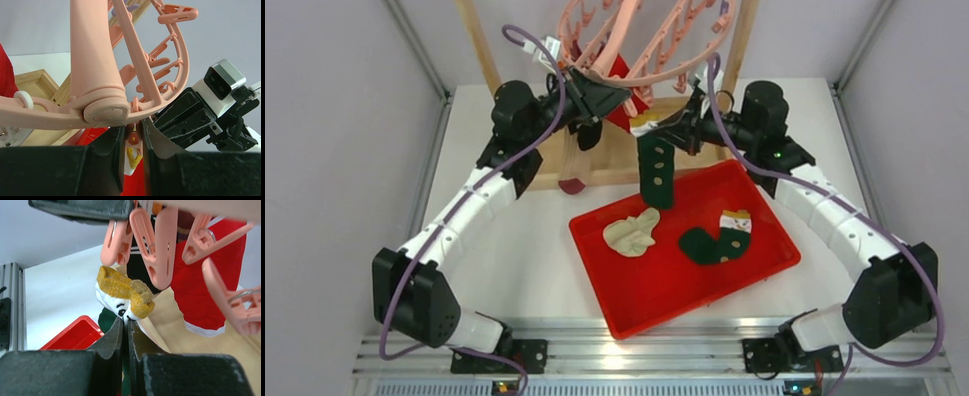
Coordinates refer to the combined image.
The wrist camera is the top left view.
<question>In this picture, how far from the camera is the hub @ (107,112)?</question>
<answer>It's 8.5cm away.</answer>
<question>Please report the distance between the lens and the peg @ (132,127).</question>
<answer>Depth: 12.7cm.</answer>
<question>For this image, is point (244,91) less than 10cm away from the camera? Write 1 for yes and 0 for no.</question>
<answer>0</answer>
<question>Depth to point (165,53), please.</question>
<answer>Point (165,53) sits about 73.9cm away.</answer>
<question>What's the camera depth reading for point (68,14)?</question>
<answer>Roughly 56.4cm from the viewpoint.</answer>
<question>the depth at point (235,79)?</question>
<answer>About 19.8cm.</answer>
